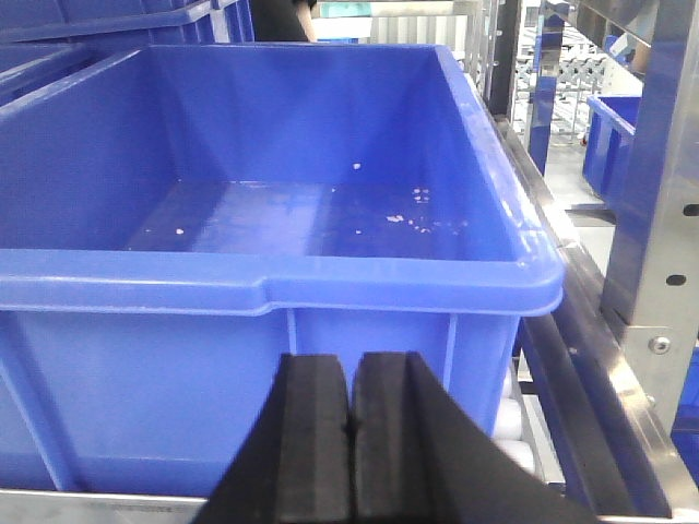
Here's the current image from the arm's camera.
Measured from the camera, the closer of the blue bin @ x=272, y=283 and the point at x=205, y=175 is the blue bin @ x=272, y=283.
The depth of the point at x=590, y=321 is 409 millimetres.
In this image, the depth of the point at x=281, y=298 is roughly 210 millimetres.
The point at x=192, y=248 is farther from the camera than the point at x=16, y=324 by 310 millimetres.
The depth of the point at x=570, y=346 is 405 millimetres.
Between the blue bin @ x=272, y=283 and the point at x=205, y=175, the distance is 511 millimetres.
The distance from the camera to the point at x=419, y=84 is 618 millimetres.
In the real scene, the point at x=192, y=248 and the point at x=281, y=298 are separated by 364 millimetres, point to point.
